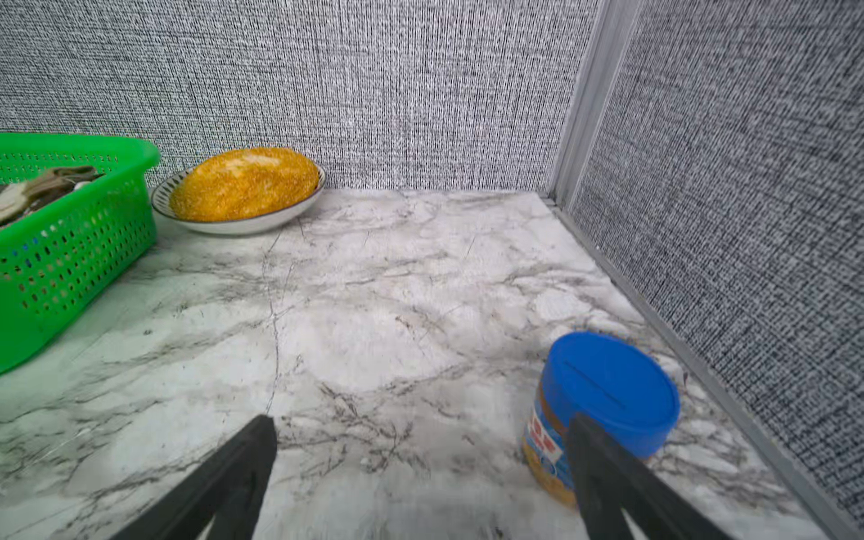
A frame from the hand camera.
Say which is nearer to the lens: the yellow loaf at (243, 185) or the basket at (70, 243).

basket

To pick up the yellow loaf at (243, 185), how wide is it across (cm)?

8

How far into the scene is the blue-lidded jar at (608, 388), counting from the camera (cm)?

15

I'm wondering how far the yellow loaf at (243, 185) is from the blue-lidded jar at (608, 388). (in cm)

38

